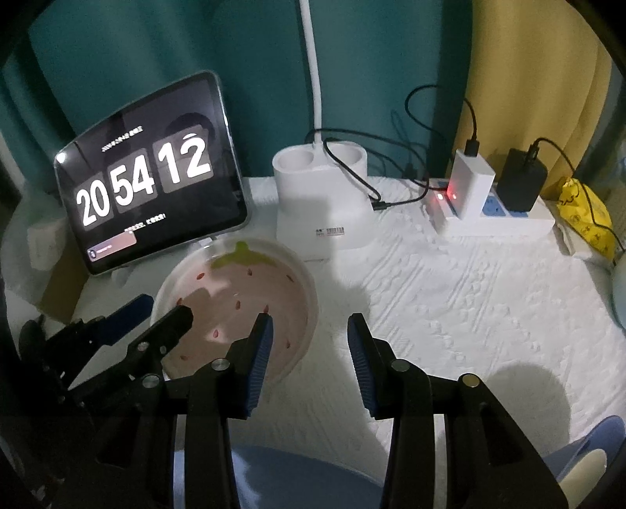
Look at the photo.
The spot at pixel (209, 156) sits 212 millimetres from the camera.
The spot at pixel (280, 205) sits 254 millimetres from the camera.
The spot at pixel (448, 235) sits 223 millimetres from the camera.
The spot at pixel (470, 116) sits 178 millimetres from the camera.
